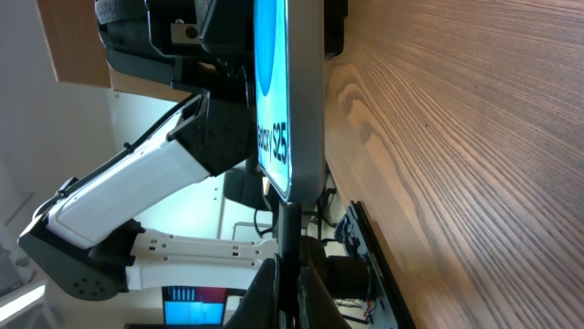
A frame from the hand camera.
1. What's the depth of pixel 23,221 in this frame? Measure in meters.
3.286
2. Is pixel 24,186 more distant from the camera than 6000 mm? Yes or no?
No
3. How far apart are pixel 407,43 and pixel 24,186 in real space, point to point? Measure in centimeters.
422.8
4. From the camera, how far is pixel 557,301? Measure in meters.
0.225
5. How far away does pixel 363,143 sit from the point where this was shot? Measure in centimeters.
57.4
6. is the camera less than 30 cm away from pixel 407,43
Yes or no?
No
